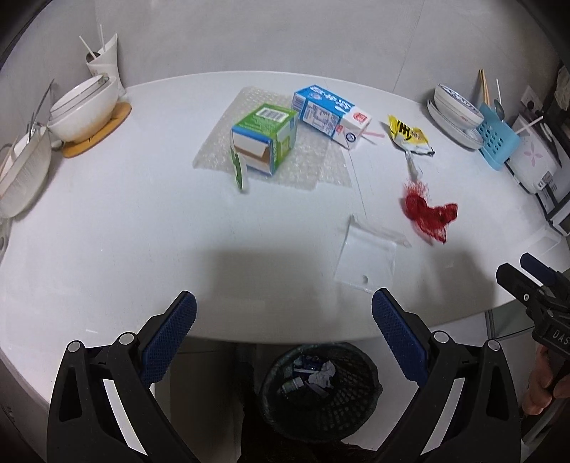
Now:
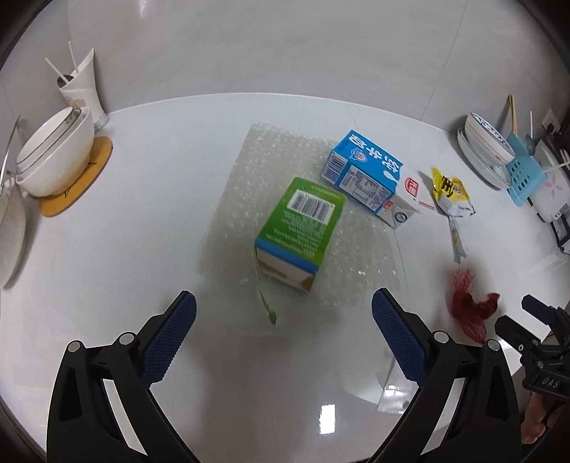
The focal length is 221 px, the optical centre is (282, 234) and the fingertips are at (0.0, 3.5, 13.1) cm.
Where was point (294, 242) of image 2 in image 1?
[257, 128]
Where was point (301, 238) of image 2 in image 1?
[262, 126]
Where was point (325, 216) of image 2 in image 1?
[280, 118]
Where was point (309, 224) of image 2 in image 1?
[269, 121]
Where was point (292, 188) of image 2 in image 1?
[261, 107]
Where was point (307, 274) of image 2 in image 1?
[265, 145]
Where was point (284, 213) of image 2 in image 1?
[253, 116]
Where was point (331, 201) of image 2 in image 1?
[286, 112]
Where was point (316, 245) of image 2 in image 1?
[271, 129]
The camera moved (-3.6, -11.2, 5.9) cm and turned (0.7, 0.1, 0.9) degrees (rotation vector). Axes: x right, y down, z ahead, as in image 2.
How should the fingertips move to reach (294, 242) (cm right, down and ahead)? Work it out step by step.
Match in image 1: (257, 128)
Lens distortion: too large to triangulate
Depth by eye ≈ 14.8 cm
Right of the camera = (x - centre x) * depth / focal length = (294 - 282) * 14.8 / 221 = 0.8 cm
Down from the camera = (y - centre y) * depth / focal length = (242 - 234) * 14.8 / 221 = 0.5 cm
Offset = (right, down, depth) - fingertips = (0.8, 0.5, 14.8) - (0.0, 3.5, 13.1) = (0.8, -3.0, 1.7) cm
Is that point where the fingertips would close? no
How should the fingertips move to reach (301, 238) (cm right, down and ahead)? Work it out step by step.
Match in image 1: (262, 126)
Lens distortion: too large to triangulate
Depth by eye ≈ 15.1 cm
Right of the camera = (x - centre x) * depth / focal length = (301 - 282) * 15.1 / 221 = 1.3 cm
Down from the camera = (y - centre y) * depth / focal length = (238 - 234) * 15.1 / 221 = 0.3 cm
Offset = (right, down, depth) - fingertips = (1.3, 0.3, 15.1) - (0.0, 3.5, 13.1) = (1.3, -3.2, 2.0) cm
Is that point where the fingertips would close? no
